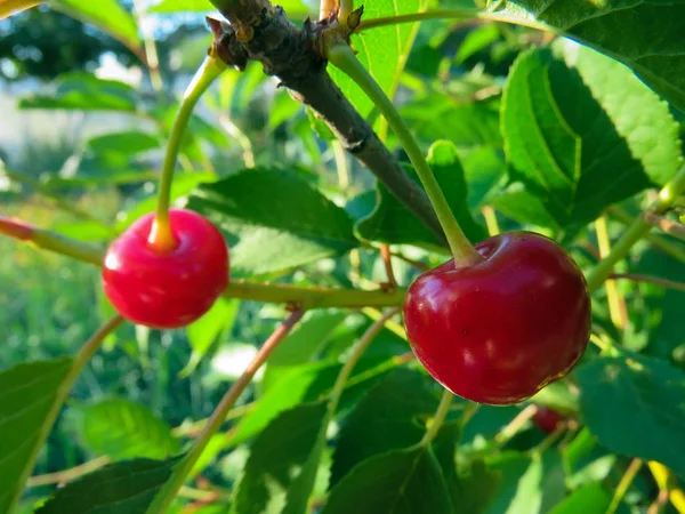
(1) Quick question, how long is the cherry stem at x=411, y=149? (Unit: inches) Number only.
Solution: 1
(2) Please tell me whether the tree twig at x=388, y=265 or the red cherry at x=500, y=319 is farther from the camera.
Solution: tree twig
(3) Is the red cherry at x=500, y=319's width bigger than 0.3 in?
Solution: Yes
